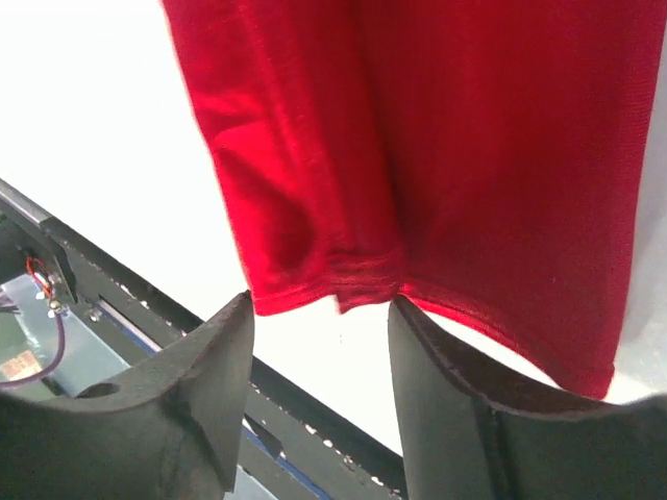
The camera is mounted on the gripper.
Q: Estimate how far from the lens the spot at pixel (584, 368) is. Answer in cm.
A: 12.5 cm
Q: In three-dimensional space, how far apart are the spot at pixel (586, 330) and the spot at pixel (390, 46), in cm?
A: 9.1 cm
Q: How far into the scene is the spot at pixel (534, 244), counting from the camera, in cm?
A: 11.7 cm
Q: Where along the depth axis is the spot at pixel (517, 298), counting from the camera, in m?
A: 0.127 m
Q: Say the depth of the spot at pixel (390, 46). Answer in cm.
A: 11.8 cm
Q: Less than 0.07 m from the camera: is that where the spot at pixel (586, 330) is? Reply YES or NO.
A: NO
